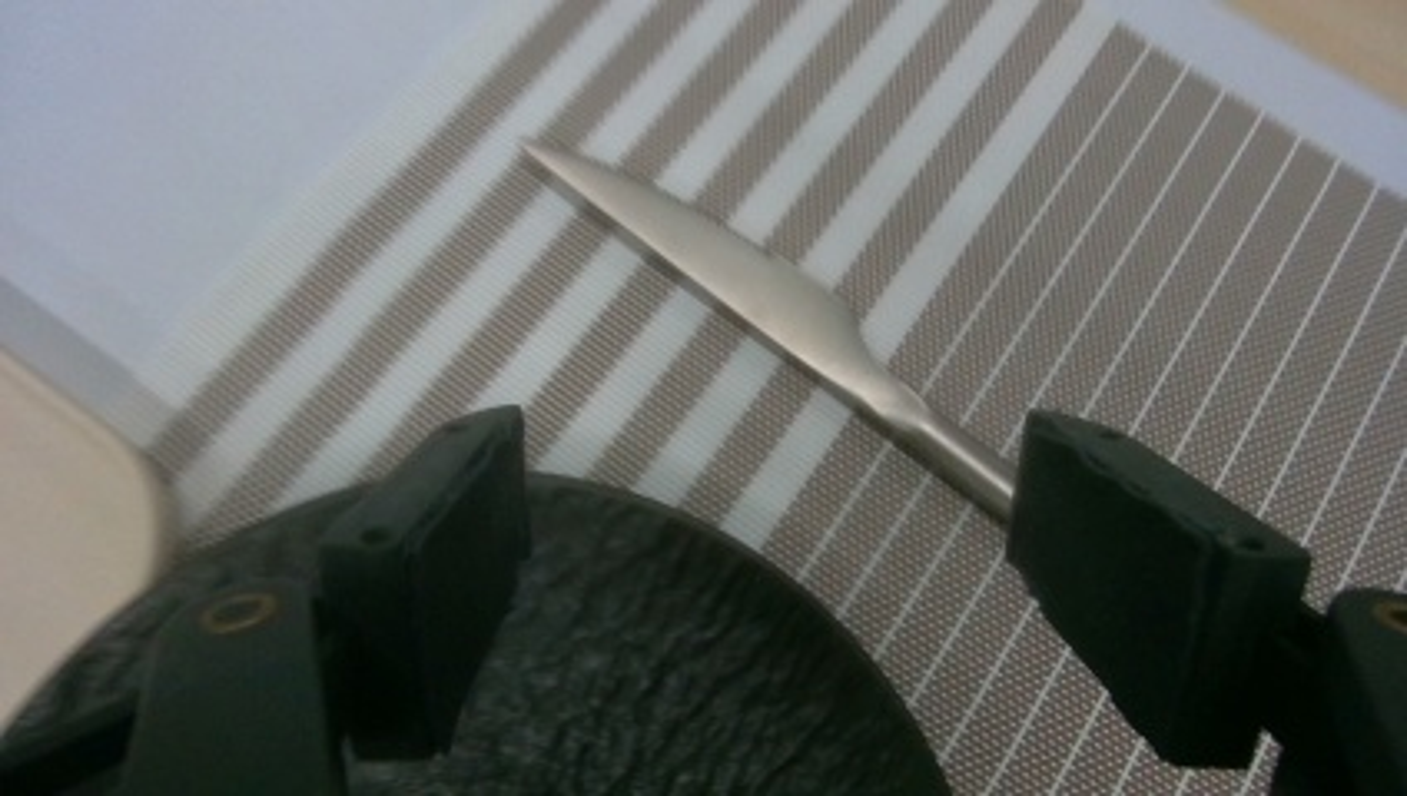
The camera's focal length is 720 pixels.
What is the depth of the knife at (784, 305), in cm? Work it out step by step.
Physical span ≈ 2.1 cm
Edge pixels: (761, 336), (807, 276)
Apparent span = √((807 - 761)² + (336 - 276)²) = 76 px
Depth = focal length · physical span / apparent span = 720 · 2.1 / 76 = 19.9 cm
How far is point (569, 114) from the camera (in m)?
0.202
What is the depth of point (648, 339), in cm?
18.9
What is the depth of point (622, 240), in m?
0.195
